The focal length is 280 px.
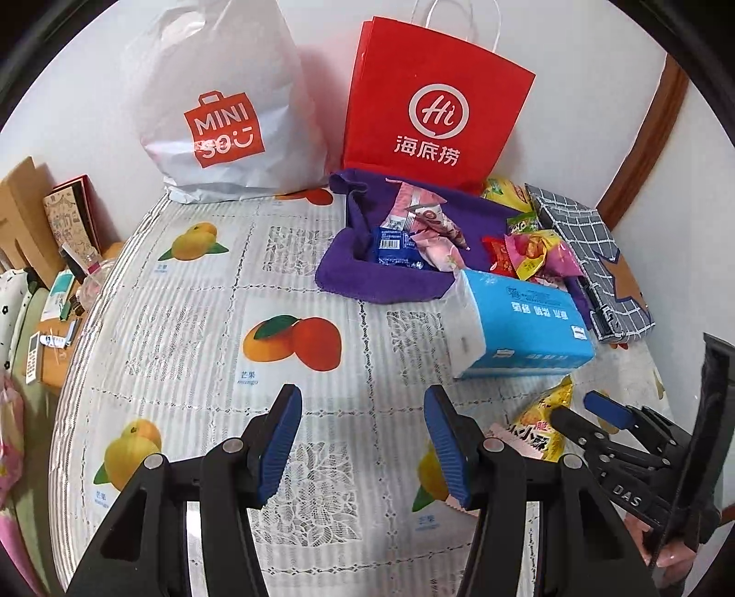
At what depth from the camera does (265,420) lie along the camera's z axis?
0.287 feet

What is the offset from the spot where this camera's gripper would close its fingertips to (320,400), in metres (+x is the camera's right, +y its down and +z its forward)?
(-0.032, 0.027, 0.076)

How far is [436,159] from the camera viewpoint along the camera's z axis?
0.354m

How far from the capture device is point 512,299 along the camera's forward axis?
226 mm

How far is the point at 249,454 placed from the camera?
71 mm

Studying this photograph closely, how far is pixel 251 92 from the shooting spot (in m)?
0.214

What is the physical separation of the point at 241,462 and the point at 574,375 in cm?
35.3

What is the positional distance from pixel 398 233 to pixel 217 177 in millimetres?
244

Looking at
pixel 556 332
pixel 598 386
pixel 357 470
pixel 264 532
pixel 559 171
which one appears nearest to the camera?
pixel 264 532

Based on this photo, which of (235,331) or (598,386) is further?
(598,386)

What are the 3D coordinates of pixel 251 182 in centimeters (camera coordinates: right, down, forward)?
(-14.6, -18.1, 32.0)

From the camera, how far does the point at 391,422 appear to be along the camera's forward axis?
0.207m

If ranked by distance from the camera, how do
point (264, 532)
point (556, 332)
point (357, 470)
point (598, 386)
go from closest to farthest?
point (264, 532), point (357, 470), point (556, 332), point (598, 386)

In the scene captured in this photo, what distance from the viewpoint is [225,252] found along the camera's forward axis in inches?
10.90

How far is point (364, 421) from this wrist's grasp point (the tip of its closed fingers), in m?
0.084

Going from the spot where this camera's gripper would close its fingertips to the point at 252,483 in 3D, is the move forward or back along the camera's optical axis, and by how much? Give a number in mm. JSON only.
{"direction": "back", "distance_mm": 67}

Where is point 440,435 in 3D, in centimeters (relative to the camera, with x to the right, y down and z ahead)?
(2.7, 4.0, 9.0)

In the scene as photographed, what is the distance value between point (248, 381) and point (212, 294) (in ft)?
0.326

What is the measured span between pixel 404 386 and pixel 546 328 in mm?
141

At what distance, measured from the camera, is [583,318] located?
31.1 cm

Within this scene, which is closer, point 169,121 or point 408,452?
point 408,452

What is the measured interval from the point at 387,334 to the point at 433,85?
0.320 metres

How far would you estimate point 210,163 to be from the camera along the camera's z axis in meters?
0.276

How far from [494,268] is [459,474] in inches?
12.32

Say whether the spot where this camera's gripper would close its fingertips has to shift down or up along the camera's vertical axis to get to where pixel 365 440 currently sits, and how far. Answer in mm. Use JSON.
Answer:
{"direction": "down", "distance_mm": 54}

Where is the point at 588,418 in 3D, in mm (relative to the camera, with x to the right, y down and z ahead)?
(264, 115, 237)

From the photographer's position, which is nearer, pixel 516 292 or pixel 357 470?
pixel 357 470
